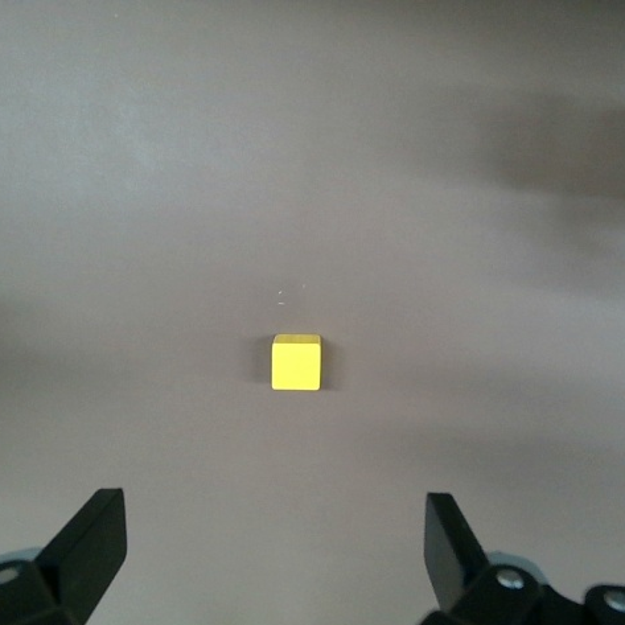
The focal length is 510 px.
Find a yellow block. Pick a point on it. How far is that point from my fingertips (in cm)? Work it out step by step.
Where the fingertips would meet: at (280, 505), depth ≈ 16.4 cm
Yellow block: at (297, 353), depth ≈ 51.3 cm
Ahead = object depth − fingertip depth = 51.3 − 16.4 = 34.9 cm
Right of the fingertips ≈ -0.5 cm
Down from the fingertips ≈ -2.5 cm
Distance = √(ahead² + right² + down²) = √(34.9² + (-0.5)² + (-2.5)²) = 35.0 cm
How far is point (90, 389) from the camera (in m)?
0.589
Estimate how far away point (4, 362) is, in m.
0.587
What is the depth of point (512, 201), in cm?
54.0
